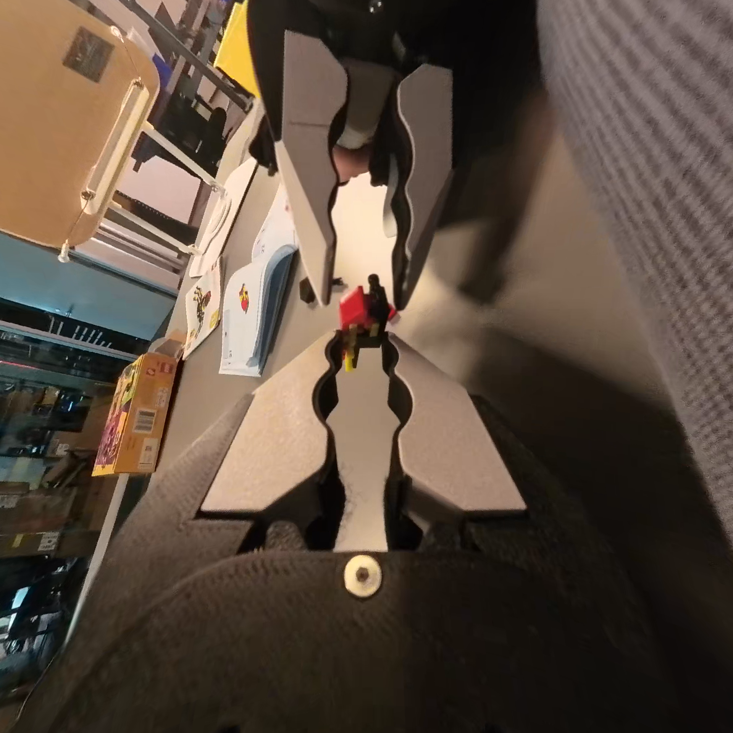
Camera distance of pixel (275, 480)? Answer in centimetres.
Approx. 6.9 cm
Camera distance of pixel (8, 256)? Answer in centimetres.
Approx. 310.3 cm
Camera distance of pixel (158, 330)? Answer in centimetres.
Approx. 429.8 cm
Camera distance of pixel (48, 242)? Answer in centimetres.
Approx. 40.1 cm
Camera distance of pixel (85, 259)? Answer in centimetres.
Approx. 335.3 cm
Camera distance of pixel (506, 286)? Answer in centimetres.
Approx. 14.6 cm
